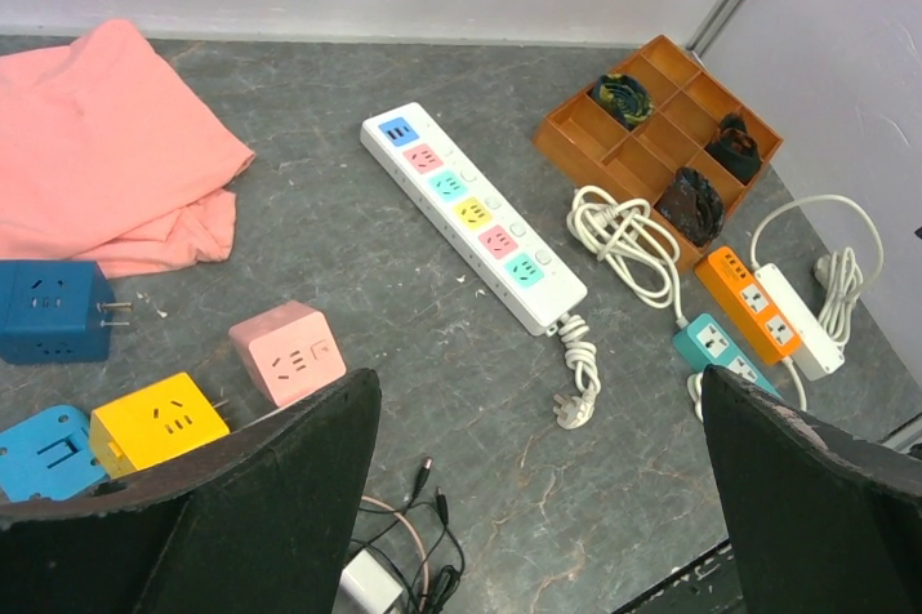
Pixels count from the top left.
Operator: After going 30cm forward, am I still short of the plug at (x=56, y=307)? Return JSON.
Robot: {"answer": false}
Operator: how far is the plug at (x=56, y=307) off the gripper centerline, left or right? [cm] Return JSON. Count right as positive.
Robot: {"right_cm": -33.8}
